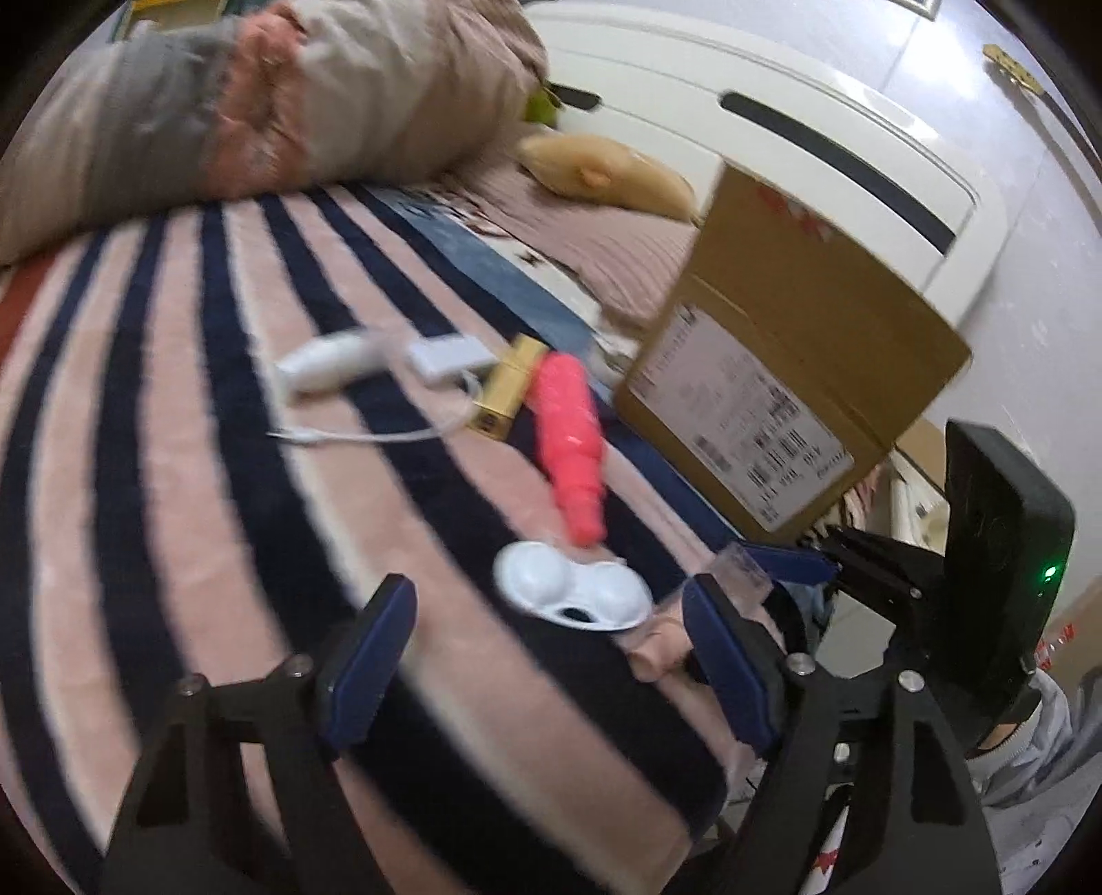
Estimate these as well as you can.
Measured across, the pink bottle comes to 3.3 centimetres.
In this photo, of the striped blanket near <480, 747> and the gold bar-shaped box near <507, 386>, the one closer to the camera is the striped blanket.
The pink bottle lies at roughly 20.6 centimetres from the camera.
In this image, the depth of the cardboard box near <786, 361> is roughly 18.7 centimetres.
